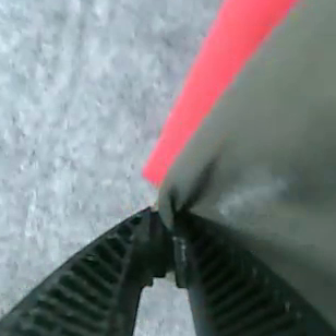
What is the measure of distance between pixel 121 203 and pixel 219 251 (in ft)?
0.21

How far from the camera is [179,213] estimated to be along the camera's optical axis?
13.9 centimetres

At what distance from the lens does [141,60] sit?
0.471 ft

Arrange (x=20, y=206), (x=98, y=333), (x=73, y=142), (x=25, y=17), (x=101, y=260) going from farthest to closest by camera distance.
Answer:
(x=20, y=206)
(x=73, y=142)
(x=25, y=17)
(x=101, y=260)
(x=98, y=333)

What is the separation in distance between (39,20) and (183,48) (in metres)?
0.04

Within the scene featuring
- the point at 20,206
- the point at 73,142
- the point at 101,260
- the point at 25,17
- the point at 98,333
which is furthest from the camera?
the point at 20,206

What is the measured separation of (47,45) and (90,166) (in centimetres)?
4.2

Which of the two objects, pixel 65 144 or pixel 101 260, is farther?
pixel 65 144

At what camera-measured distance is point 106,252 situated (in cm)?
11.5

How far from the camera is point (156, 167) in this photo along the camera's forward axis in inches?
6.17

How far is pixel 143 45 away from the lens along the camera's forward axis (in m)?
0.14

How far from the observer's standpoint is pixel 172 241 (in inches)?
5.05

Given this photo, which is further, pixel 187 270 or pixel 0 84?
pixel 0 84

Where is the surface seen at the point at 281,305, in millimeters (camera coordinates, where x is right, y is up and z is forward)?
(22, -27, 97)

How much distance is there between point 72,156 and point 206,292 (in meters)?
0.08

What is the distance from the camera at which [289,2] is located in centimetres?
11.3

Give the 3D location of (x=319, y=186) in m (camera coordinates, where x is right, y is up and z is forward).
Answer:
(0.041, -0.005, 0.132)

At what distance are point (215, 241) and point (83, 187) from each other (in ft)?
0.23

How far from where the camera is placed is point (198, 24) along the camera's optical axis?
13.4 centimetres

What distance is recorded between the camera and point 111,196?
174 mm

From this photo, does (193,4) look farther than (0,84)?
No

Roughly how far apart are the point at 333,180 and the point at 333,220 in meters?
0.01

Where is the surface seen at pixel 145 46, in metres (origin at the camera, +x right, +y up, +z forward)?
(-0.006, 0.035, 0.141)
